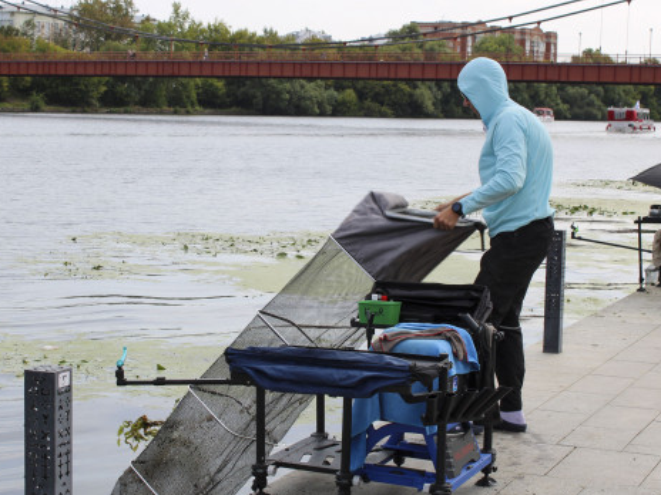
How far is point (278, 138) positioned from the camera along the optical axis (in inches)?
2735

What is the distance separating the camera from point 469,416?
5080mm

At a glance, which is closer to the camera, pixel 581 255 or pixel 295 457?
pixel 295 457

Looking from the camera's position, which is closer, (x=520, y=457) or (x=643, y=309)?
(x=520, y=457)

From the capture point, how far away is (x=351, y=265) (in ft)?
19.0

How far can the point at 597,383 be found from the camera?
7.65 metres

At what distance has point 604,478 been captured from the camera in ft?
18.2

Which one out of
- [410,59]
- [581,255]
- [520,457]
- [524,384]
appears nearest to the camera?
[520,457]

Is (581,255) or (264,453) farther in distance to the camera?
(581,255)

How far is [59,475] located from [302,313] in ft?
6.47

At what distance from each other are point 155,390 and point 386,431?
4061 mm

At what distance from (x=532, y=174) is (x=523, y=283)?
0.53 metres

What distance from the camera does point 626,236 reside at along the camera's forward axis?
20089 millimetres

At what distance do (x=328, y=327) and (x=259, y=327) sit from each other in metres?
0.35

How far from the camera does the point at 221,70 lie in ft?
236

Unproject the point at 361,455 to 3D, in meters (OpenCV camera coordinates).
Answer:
(0.13, 0.87, 5.04)

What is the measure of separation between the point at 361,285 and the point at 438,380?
1178 mm

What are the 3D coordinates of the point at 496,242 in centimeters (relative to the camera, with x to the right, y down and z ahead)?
(81, -2, 589)

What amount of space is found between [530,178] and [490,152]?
9.1 inches

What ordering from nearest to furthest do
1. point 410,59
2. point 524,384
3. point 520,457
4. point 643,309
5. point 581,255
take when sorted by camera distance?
point 520,457, point 524,384, point 643,309, point 581,255, point 410,59

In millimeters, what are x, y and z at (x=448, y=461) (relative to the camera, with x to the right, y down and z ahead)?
(479, 875, 4931)

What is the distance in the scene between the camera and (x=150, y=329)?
1172 centimetres

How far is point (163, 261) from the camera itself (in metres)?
17.4
